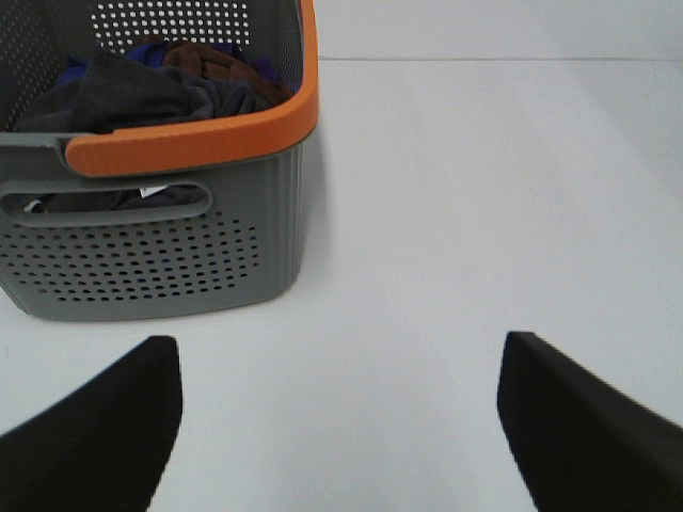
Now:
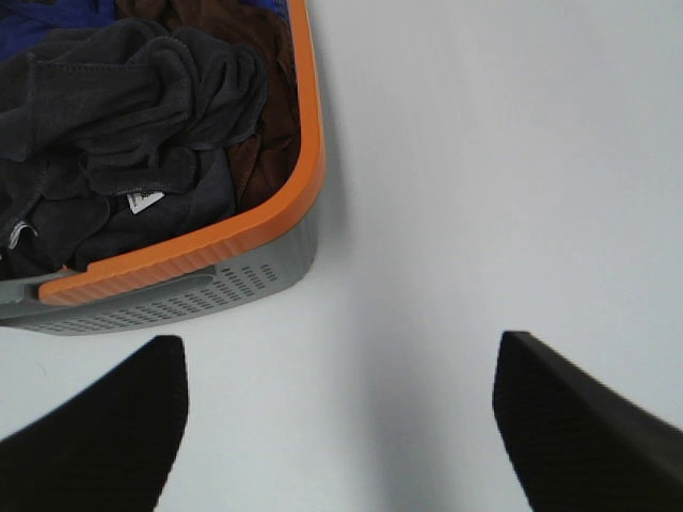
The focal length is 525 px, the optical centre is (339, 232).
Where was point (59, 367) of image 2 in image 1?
[25, 350]
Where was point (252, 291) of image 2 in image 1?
[236, 278]
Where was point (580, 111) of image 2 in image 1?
[538, 196]
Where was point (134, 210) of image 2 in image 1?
[144, 195]
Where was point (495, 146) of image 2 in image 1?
[466, 213]
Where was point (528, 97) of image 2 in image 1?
[494, 183]
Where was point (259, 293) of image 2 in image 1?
[242, 292]
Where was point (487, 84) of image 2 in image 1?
[458, 172]
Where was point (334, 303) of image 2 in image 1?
[311, 318]
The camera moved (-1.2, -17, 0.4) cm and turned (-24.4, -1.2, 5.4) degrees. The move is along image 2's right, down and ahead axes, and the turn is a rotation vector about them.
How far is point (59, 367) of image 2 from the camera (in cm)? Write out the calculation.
Match in image 1: (25, 350)
Lens distortion: small
Corrected for the turn = (25, 350) rotated by (24.4, 1.2, -5.4) degrees = (46, 151)
Disparity in y = 151 - 367 = -216 px
Pixels from centre = 151 - 232 = -81 px
Depth = (focal length * move down - pixels from centre * move ahead) / disparity = (525 * (-17) - (-81) * 0.4) / (-216) = (-8925 - (-32.4)) / (-216) = -8892.6 / (-216) = 41.2 cm
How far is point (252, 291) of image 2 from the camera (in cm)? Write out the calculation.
Match in image 1: (236, 278)
Lens distortion: small
Corrected for the turn = (236, 278) rotated by (24.4, 1.2, -5.4) degrees = (236, 58)
Disparity in y = 58 - 291 = -233 px
Pixels from centre = 58 - 232 = -174 px
Depth = (focal length * move down - pixels from centre * move ahead) / disparity = (525 * (-17) - (-174) * 0.4) / (-233) = (-8925 - (-69.6)) / (-233) = -8855.4 / (-233) = 38.0 cm
